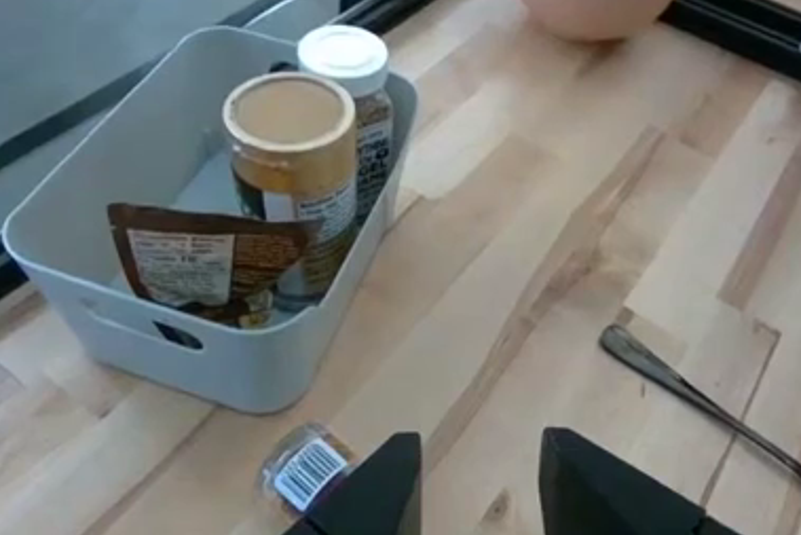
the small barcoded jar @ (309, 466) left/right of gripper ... left
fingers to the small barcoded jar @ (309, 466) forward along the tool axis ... 0.152 meters
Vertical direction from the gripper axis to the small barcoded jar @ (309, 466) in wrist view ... down
